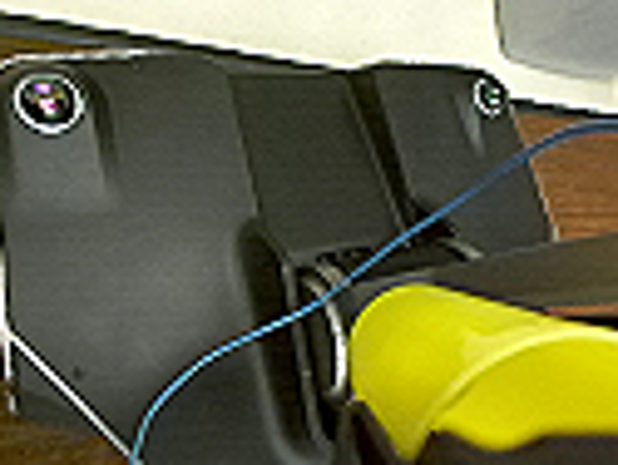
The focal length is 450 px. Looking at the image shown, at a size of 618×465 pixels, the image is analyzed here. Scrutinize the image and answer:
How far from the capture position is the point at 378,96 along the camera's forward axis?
560 millimetres

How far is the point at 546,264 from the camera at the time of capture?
0.212m

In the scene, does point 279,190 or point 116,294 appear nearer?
point 116,294

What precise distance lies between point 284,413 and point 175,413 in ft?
0.298

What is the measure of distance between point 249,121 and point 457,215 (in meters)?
0.275

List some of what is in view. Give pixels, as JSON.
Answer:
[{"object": "thin blue cable", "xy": [249, 338]}, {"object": "yellow bowl", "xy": [506, 373]}]

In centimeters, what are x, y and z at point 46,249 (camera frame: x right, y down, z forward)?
(-21.9, 1.4, 36.8)

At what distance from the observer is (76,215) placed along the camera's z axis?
1.257ft

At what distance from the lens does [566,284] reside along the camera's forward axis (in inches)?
8.09

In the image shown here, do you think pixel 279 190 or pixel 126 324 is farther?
pixel 279 190

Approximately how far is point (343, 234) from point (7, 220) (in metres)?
0.322

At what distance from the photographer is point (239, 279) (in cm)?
41.5

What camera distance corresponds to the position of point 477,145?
23.85 inches

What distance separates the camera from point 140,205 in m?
0.406

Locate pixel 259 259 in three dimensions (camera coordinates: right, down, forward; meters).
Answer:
(-0.046, 0.025, 0.412)

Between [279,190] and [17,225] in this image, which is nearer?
[17,225]

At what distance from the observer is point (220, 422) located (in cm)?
37.5

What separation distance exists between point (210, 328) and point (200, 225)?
0.097 m
